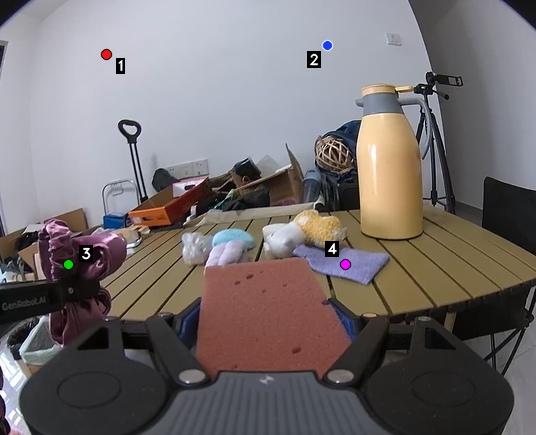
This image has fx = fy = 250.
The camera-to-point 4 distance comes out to 368 mm.
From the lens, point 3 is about 142 mm away.
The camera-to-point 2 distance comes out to 1156 mm.
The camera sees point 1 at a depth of 1198 mm.
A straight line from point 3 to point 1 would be 1847 mm long.
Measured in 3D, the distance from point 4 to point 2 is 1331 mm.
